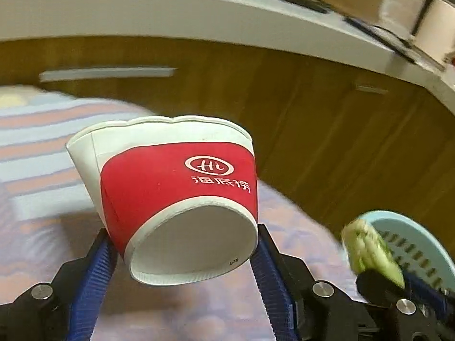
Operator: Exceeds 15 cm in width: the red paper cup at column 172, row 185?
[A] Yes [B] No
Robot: [B] No
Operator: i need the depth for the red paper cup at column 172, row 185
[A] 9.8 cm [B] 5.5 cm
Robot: [A] 9.8 cm
